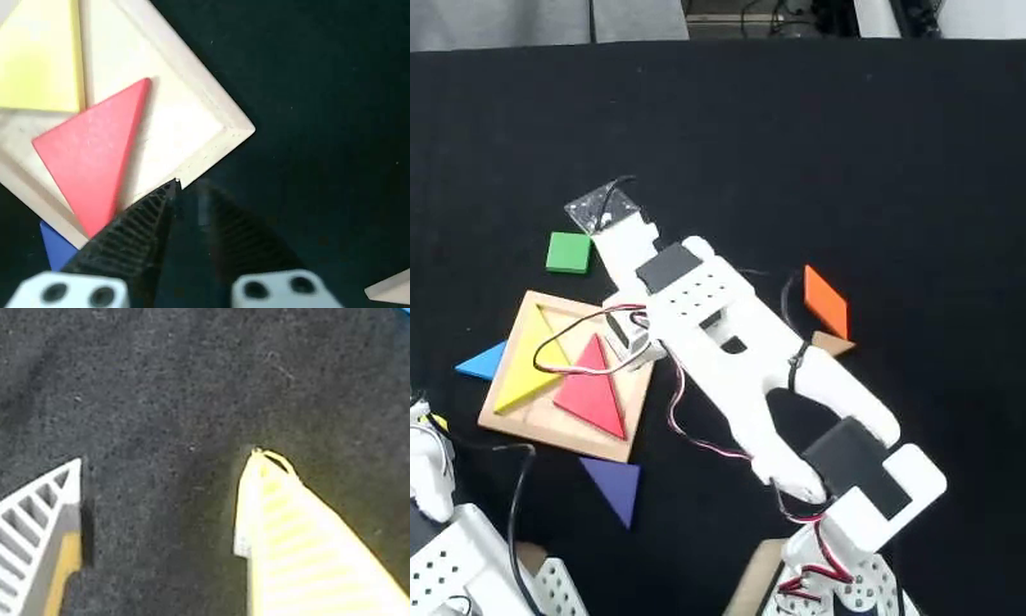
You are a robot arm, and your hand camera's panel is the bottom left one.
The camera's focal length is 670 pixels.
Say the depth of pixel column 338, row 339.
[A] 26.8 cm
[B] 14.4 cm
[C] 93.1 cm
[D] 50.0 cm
[B] 14.4 cm

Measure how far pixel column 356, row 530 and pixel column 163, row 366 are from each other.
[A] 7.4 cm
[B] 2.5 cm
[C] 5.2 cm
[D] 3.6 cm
[C] 5.2 cm

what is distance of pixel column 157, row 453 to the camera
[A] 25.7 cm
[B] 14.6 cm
[B] 14.6 cm

